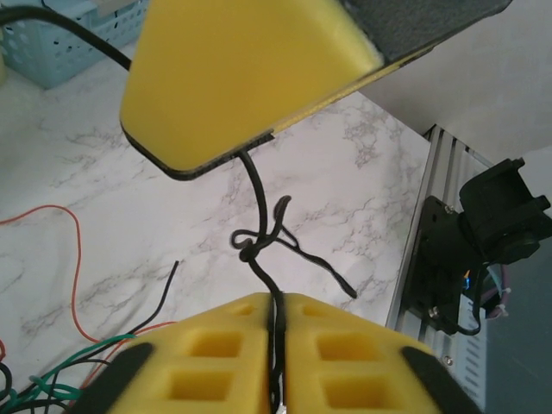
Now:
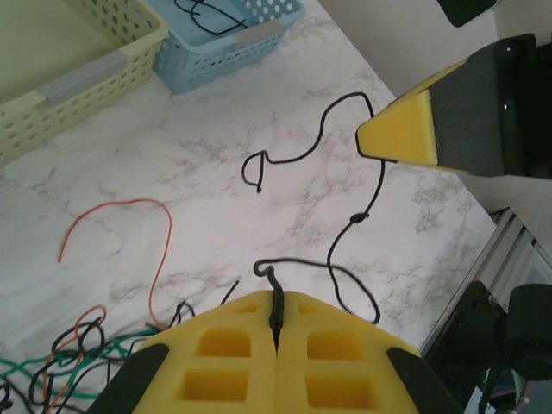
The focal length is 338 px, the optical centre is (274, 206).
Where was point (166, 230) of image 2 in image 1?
[77, 236]
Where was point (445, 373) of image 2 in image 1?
[428, 291]
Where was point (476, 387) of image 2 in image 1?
[461, 295]
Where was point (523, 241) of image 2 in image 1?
[458, 150]
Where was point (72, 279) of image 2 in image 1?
out of view
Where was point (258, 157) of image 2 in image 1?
hidden
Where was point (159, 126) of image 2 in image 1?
[36, 126]
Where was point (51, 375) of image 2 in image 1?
out of view
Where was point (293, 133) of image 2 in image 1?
hidden
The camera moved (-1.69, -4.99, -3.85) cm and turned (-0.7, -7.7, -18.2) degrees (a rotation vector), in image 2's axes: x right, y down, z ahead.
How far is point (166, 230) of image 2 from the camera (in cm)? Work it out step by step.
Match in image 1: (77, 236)
Lens distortion: small
Corrected for the turn = (77, 236) rotated by (0.7, 7.7, 18.2) degrees = (134, 178)
Parallax in y = 178 - 230 = -52 px
Pixels from centre = 178 - 206 = -28 px
Depth = (focal length * move down - pixels from centre * move ahead) / parallax = (338 * (-4.99) - (-28) * (-3.85)) / (-52) = (-1686.62 - 107.8) / (-52) = -1794.42 / (-52) = 34.5 cm
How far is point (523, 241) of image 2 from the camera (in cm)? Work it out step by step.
Match in image 1: (458, 150)
Lens distortion: small
Corrected for the turn = (458, 150) rotated by (0.7, 7.7, 18.2) degrees = (532, 214)
Parallax in y = 214 - 241 = -27 px
Pixels from centre = 214 - 206 = 8 px
Depth = (focal length * move down - pixels from centre * move ahead) / parallax = (338 * (-4.99) - 8 * (-3.85)) / (-27) = (-1686.62 - (-30.8)) / (-27) = -1655.82 / (-27) = 61.3 cm
